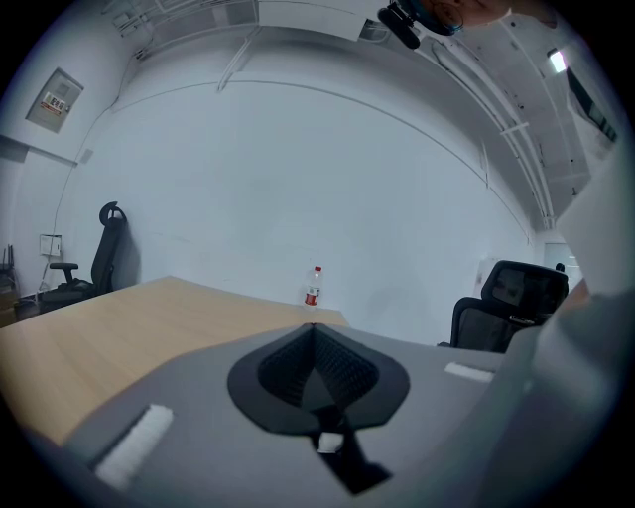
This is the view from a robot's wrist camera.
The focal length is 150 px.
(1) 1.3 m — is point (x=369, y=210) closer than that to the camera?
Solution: Yes
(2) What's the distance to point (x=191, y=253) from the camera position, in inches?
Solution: 26.8 in
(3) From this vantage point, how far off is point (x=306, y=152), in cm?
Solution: 74.4 cm
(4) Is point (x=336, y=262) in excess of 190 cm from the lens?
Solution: No
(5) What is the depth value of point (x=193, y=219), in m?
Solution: 0.672 m
